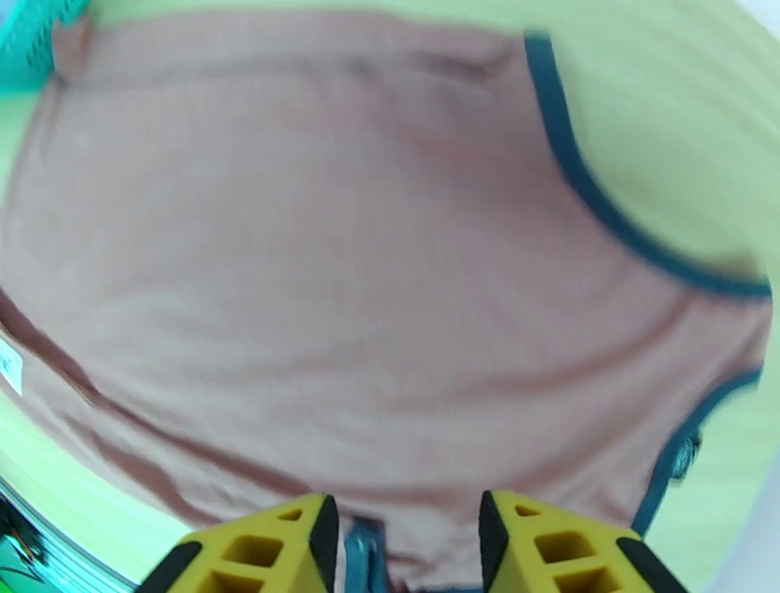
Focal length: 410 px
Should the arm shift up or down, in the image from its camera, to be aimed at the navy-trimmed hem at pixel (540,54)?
up
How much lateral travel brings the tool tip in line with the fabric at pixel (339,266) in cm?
left: 3.6
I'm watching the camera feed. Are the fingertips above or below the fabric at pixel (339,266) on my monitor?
below
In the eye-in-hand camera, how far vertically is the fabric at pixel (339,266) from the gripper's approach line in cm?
up: 0.2
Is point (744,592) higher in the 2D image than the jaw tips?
no
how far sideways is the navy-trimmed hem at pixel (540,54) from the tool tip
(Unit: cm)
right: 8.5
